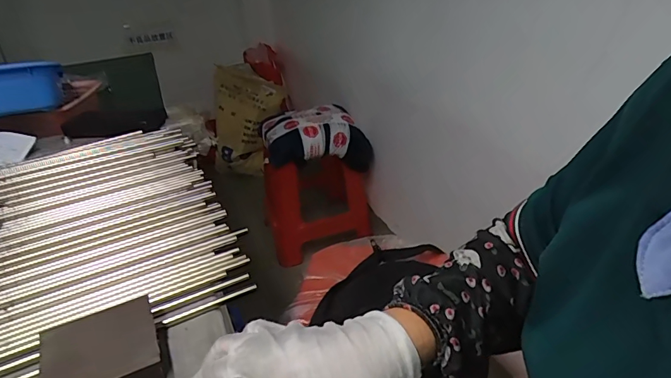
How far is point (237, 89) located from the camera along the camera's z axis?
2022mm

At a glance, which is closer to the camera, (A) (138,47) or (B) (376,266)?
(B) (376,266)

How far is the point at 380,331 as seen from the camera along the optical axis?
26.1 centimetres

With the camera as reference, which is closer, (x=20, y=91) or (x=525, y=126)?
(x=20, y=91)

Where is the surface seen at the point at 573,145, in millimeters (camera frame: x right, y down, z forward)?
(1037, -189, 1860)

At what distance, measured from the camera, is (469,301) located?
295 mm

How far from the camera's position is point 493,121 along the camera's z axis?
1910 mm

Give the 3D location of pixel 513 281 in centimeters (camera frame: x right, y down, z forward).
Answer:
(13.0, 6.8, 31.1)

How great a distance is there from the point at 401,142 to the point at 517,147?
2.051ft

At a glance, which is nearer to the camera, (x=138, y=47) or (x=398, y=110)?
(x=398, y=110)

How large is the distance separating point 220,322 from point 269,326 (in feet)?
0.297

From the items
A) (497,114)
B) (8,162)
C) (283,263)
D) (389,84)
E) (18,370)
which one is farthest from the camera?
(497,114)

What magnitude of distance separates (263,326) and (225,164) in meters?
1.844

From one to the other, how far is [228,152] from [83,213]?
155.1cm

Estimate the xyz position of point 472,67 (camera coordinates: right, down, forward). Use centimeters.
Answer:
(56.4, -49.7, 175.2)

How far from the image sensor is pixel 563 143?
1866mm

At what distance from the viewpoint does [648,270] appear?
0.150 meters

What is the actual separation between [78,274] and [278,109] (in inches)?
65.98

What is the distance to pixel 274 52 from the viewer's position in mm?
1946

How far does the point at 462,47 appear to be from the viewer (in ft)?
5.643

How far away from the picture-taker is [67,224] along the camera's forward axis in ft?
1.589

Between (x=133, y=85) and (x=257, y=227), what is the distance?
32.22 inches

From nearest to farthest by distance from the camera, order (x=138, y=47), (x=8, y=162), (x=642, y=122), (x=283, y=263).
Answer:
(x=642, y=122) → (x=8, y=162) → (x=283, y=263) → (x=138, y=47)
